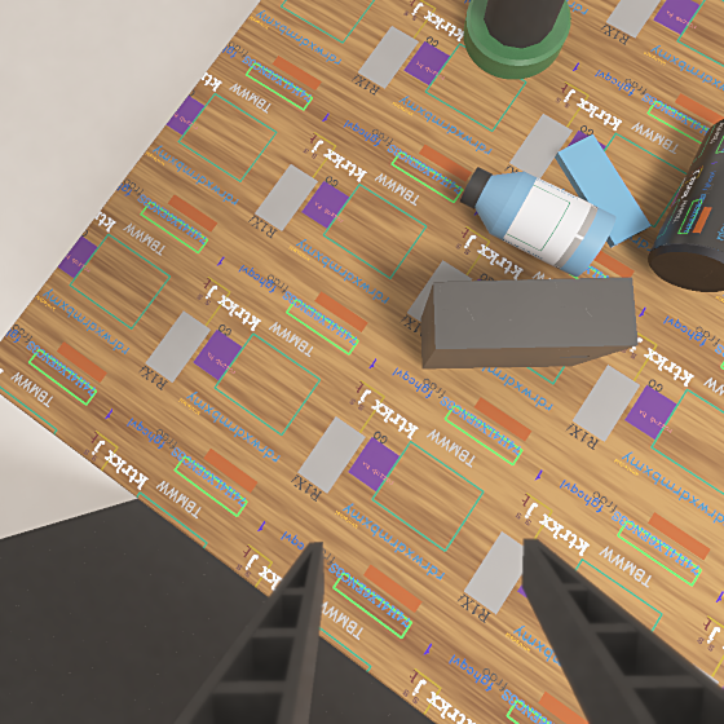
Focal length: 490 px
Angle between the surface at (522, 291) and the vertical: 90°
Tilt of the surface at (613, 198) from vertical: 90°
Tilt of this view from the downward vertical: 8°
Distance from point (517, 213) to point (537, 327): 12 cm
